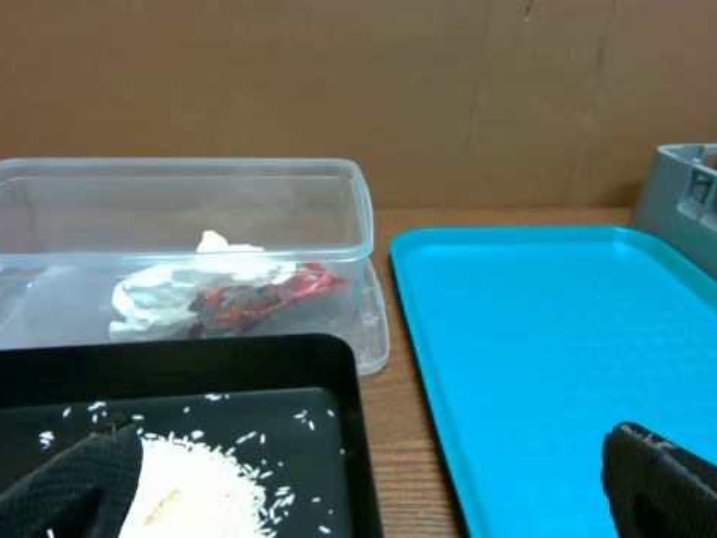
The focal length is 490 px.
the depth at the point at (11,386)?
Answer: 313 millimetres
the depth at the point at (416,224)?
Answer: 584 millimetres
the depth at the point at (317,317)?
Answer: 323 millimetres
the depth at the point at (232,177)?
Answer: 441 millimetres
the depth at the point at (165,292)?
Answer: 304 millimetres
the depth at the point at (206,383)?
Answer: 333 millimetres
